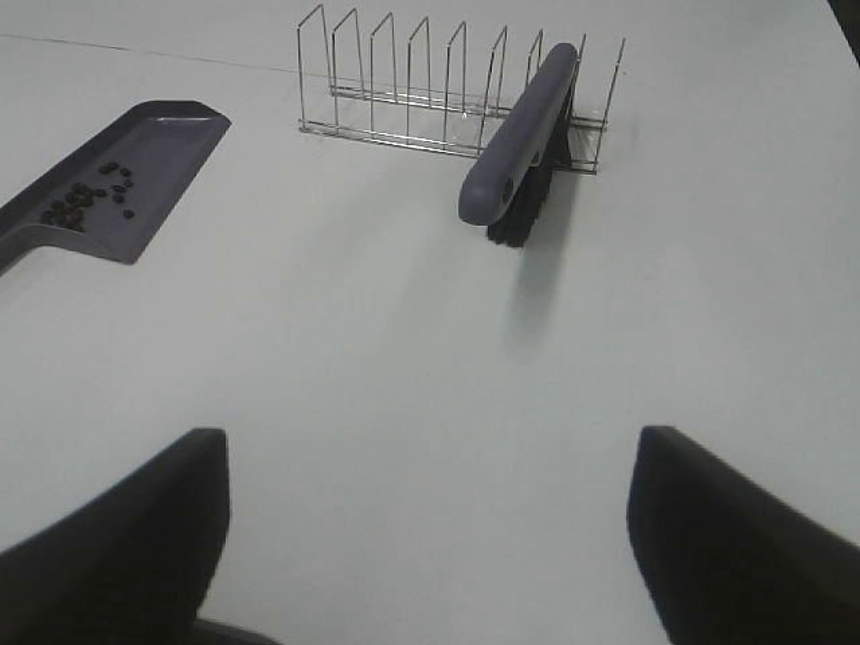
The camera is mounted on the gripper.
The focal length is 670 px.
Is the fingertip distance to the brush near column 505, row 187 shorter than 20 inches?
=> yes
